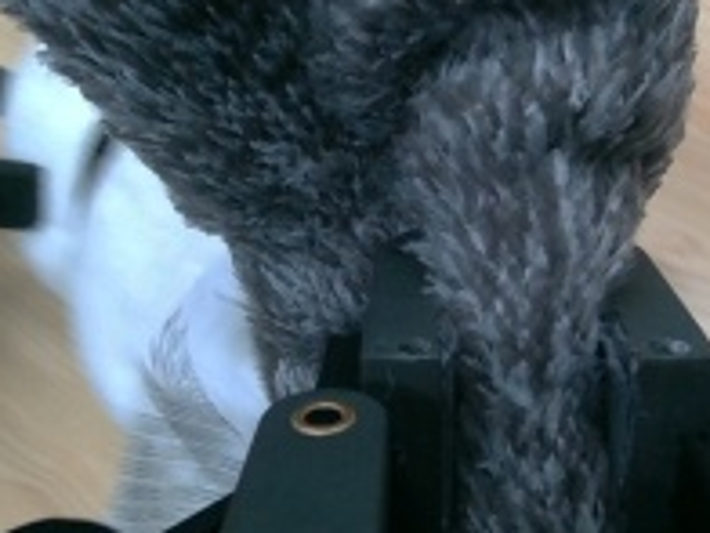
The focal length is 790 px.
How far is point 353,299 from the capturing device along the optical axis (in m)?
0.109

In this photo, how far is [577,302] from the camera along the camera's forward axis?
7.9 centimetres

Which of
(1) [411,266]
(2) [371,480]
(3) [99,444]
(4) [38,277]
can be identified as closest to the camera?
(2) [371,480]

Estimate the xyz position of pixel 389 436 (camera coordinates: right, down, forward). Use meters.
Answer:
(0.003, 0.015, 0.070)

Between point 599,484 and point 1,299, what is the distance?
0.363 metres

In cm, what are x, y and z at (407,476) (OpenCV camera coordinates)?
(0.5, 2.1, 7.8)

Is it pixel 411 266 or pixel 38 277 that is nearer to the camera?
pixel 411 266

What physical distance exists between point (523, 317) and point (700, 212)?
0.230m

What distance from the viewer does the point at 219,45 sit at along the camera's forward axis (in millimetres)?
96

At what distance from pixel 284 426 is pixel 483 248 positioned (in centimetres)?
2.8

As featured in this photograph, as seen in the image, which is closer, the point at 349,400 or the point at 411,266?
the point at 349,400

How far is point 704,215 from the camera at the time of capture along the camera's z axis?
27.8 centimetres

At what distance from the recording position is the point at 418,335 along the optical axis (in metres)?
0.080

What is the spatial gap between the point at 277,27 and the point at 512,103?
3.2 centimetres

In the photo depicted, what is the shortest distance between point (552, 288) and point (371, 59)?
0.034 m

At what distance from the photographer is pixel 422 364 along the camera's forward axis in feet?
0.249

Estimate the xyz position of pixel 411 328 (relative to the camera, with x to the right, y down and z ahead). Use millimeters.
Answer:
(6, 6, 81)

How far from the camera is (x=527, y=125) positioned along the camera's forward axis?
81 millimetres

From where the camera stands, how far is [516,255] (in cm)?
8.1

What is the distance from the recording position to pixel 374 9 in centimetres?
8.7

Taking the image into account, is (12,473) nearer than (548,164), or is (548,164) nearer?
(548,164)

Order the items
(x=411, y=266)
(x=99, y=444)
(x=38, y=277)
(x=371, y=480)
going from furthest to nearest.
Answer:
(x=38, y=277) > (x=99, y=444) > (x=411, y=266) > (x=371, y=480)
